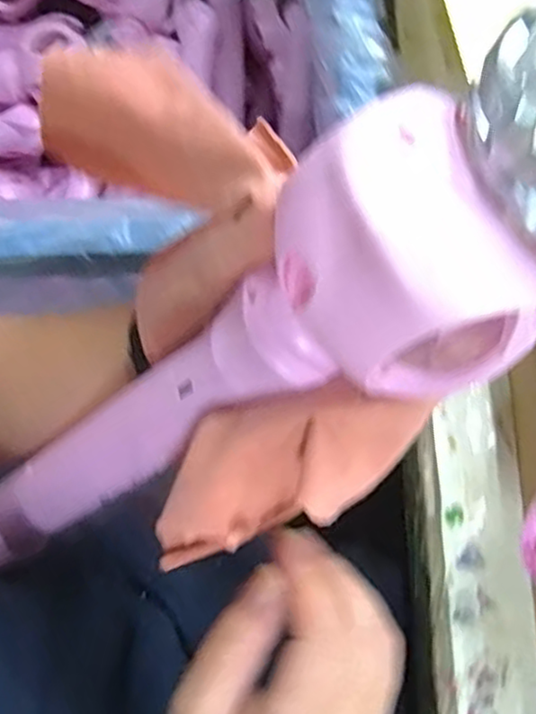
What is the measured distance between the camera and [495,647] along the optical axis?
0.37 m

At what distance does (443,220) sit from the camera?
0.560 ft

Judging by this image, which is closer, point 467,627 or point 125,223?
point 467,627

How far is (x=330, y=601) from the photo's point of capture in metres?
0.24

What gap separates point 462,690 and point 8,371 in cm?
28.4

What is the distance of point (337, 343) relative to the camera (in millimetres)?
192

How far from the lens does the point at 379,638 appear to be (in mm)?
250

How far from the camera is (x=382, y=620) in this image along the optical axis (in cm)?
25.8

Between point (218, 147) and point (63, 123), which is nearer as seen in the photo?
point (218, 147)

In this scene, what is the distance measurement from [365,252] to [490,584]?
10.86 inches

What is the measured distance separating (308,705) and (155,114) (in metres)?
0.21

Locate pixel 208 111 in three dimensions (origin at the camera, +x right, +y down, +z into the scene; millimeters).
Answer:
(-20, -84, 242)

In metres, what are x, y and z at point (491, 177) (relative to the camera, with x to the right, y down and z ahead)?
(0.056, -0.045, 0.172)

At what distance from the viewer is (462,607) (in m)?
0.38

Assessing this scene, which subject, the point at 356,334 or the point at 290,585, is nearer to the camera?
the point at 356,334

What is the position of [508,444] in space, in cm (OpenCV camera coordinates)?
(13.9, 5.0, 39.4)

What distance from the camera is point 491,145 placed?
0.17 metres

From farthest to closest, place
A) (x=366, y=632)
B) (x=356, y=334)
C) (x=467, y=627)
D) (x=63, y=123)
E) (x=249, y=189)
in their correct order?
(x=467, y=627) > (x=63, y=123) > (x=366, y=632) > (x=249, y=189) > (x=356, y=334)

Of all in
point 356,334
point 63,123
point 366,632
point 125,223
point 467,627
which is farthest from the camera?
point 125,223

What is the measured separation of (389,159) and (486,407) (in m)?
0.26

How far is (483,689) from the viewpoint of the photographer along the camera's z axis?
363 mm

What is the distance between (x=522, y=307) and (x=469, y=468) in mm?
238

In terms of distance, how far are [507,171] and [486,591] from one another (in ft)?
0.92
